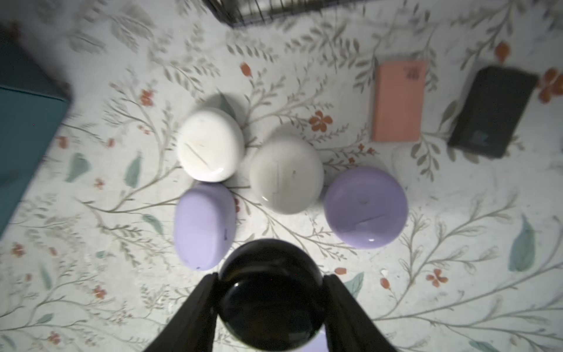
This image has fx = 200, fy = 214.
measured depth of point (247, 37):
13.9 centimetres
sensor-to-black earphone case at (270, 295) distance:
7.8 centimetres
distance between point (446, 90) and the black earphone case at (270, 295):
14.9 centimetres
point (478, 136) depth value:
11.3 centimetres
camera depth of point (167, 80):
15.4 centimetres
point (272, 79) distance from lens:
14.0 centimetres
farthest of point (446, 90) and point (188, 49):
point (188, 49)
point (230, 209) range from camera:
14.3 centimetres
